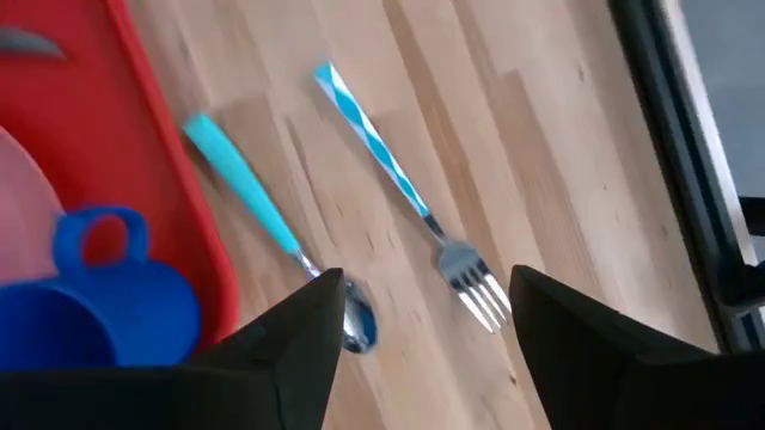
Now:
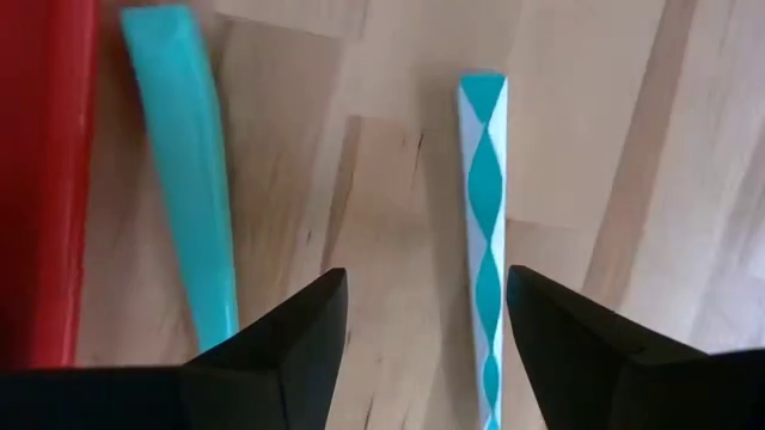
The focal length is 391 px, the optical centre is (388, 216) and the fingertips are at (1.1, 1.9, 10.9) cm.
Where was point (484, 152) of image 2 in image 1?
[339, 95]
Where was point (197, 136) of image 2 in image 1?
[232, 159]
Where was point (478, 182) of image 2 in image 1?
[344, 108]
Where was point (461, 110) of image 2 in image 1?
[320, 84]
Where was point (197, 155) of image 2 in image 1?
[236, 166]
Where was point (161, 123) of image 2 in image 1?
[217, 163]
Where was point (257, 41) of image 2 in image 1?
[233, 111]
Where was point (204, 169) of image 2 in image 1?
[241, 170]
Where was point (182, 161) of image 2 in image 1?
[232, 172]
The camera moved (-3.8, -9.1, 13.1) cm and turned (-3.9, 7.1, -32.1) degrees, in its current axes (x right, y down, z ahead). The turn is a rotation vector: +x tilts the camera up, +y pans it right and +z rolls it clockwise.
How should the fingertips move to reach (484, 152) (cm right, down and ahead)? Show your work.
Match in image 1: (339, 95)
Lens distortion: small
Without the rotation = (339, 95) rotated by (3.9, -7.1, 32.1) degrees = (372, 43)
Disparity in x = 372 − 484 = -112 px
Pixels from centre = 372 − 388 = -16 px
Depth = (focal length × move right − pixels from centre × move ahead) / disparity = (391 × (-3.8) − (-16) × 13.1) / (-112) = (-1485.8 − (-209.6)) / (-112) = -1276.2 / (-112) = 11.4 cm
Right of the camera = (x − centre x) × depth / focal length = (484 − 388) × 11.4 / 391 = 2.8 cm
Down from the camera = (y − centre y) × depth / focal length = (152 − 216) × 11.4 / 391 = -1.9 cm
From the fingertips = (right, down, depth) − fingertips = (2.8, -1.9, 11.4) − (1.1, 1.9, 10.9) = (1.7, -3.8, 0.5) cm
Between the fingers? no
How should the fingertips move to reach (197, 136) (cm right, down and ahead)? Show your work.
Match in image 1: (232, 159)
Lens distortion: small
Without the rotation = (232, 159) rotated by (3.9, -7.1, 32.1) degrees = (239, 35)
Disparity in y = 35 − 136 = -101 px
Pixels from centre = 35 − 216 = -181 px
Depth = (focal length × move down − pixels from centre × move ahead) / disparity = (391 × (-9.1) − (-181) × 13.1) / (-101) = (-3558.1 − (-2371.1)) / (-101) = -1187 / (-101) = 11.8 cm
Right of the camera = (x − centre x) × depth / focal length = (197 − 388) × 11.8 / 391 = -5.8 cm
Down from the camera = (y − centre y) × depth / focal length = (136 − 216) × 11.8 / 391 = -2.4 cm
From the fingertips = (right, down, depth) − fingertips = (-5.8, -2.4, 11.8) − (1.1, 1.9, 10.9) = (-6.9, -4.3, 0.9) cm
Between the fingers? no
